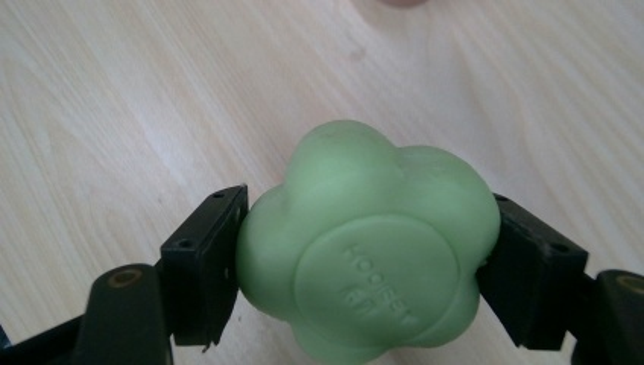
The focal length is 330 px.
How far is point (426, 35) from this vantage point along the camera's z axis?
163 millimetres

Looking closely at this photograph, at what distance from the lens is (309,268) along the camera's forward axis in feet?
0.24

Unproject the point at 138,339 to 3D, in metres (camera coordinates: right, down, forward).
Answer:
(-0.028, 0.024, 0.050)

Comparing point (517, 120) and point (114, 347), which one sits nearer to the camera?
point (114, 347)

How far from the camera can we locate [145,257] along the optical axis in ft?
0.52

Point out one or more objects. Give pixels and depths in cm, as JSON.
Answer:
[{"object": "block", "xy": [368, 242], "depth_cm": 6.9}]

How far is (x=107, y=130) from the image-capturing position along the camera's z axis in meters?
0.16

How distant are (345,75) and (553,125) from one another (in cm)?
10.4

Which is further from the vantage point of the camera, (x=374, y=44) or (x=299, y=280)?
(x=374, y=44)

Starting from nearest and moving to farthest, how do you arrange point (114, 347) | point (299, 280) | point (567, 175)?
1. point (114, 347)
2. point (299, 280)
3. point (567, 175)

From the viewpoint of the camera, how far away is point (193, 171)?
161 mm

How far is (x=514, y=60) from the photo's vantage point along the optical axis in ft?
0.53

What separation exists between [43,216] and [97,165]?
3.6cm

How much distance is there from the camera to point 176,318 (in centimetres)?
7.0

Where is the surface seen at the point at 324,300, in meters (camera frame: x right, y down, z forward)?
(0.001, 0.027, 0.075)

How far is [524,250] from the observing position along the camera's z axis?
2.82 inches

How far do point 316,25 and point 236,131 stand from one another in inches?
2.62

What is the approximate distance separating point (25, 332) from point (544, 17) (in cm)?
29.5
